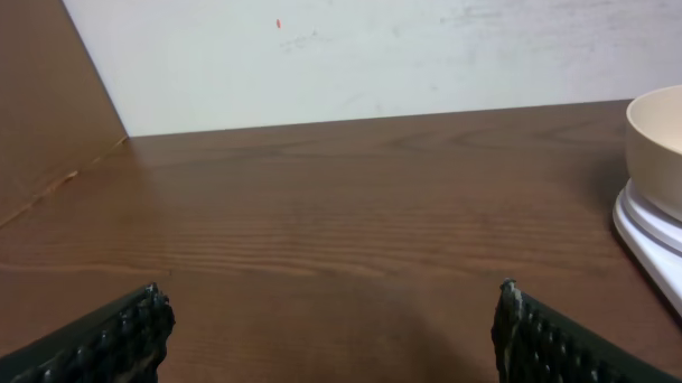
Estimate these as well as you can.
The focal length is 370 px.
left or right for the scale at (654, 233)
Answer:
That's right.
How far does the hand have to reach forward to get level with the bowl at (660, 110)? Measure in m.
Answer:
Roughly 0.239 m.
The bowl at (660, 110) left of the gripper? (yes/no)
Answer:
No.
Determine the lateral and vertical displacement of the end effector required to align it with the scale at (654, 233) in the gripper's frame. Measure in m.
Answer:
Move the gripper 0.240 m right and 0.081 m down.
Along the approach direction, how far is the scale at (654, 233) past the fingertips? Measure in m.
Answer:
It's 0.155 m.
